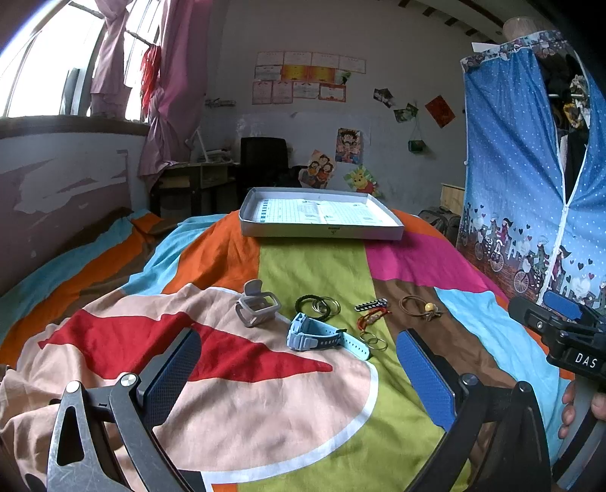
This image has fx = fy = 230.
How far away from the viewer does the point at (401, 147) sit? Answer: 206.8cm
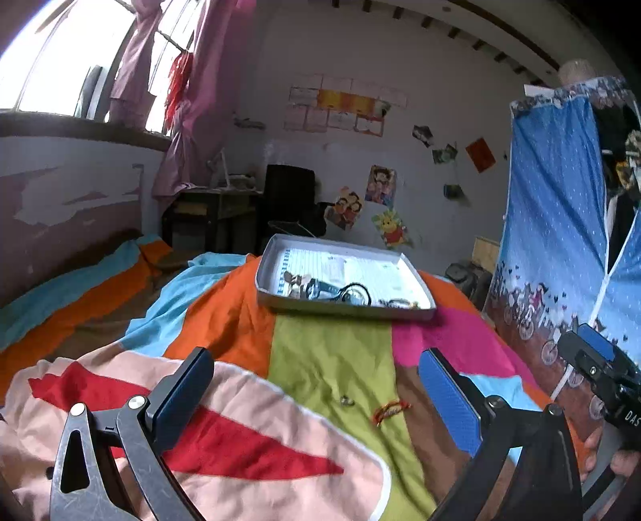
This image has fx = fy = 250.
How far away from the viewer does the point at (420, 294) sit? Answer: 50.9cm
